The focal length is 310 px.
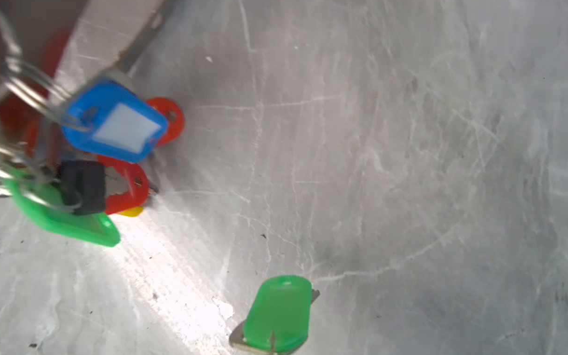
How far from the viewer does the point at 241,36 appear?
0.170 m

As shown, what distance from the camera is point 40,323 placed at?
16.4 centimetres

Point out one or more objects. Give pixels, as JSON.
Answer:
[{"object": "loose green key", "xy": [281, 314]}]

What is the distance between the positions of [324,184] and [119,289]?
4.93 inches

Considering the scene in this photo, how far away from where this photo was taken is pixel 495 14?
181mm

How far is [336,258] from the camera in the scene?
0.578 ft

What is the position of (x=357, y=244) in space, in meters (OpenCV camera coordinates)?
(0.041, 0.036, 0.177)

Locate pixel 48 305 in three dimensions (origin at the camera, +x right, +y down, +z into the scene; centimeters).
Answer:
(-12.9, 6.6, 16.4)

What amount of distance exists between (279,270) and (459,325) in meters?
0.111

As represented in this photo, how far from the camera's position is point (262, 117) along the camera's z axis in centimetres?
17.2

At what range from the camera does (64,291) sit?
16.5 cm

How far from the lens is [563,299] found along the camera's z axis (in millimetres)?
187

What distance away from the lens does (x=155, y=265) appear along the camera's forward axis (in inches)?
6.63

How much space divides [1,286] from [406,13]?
26.0 cm

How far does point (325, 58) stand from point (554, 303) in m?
0.189
